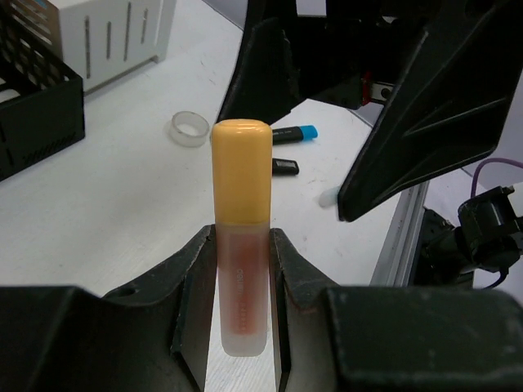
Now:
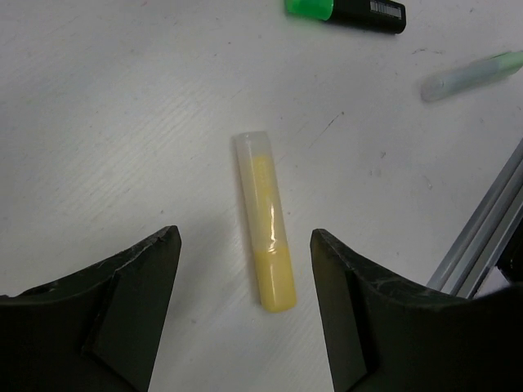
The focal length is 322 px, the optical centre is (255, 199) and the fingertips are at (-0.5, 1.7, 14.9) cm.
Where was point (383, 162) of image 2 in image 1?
[306, 243]
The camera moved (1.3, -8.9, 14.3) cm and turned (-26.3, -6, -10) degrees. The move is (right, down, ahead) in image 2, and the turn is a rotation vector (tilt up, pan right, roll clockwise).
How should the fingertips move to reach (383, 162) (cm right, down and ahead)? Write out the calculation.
In image 1: (306, 243)
Lens distortion: small
Corrected for the turn = (306, 243) rotated by (26.3, 6, 10) degrees = (349, 103)
Parallax in y = 103 - 162 = -59 px
Pixels from centre = 103 - 199 = -96 px
Depth = (focal length × move down - pixels from centre × move ahead) / parallax = (322 × (-8.9) - (-96) × 14.3) / (-59) = (-2865.8 - (-1372.8)) / (-59) = -1493 / (-59) = 25.3 cm
Right of the camera = (x - centre x) × depth / focal length = (383 - 255) × 25.3 / 322 = 10.1 cm
Down from the camera = (y - centre y) × depth / focal length = (162 - 199) × 25.3 / 322 = -2.9 cm
Offset = (right, down, depth) - fingertips = (10.1, -2.9, 25.3) - (-0.5, 1.7, 14.9) = (10.6, -4.6, 10.4) cm
Is that point where the fingertips would close? no
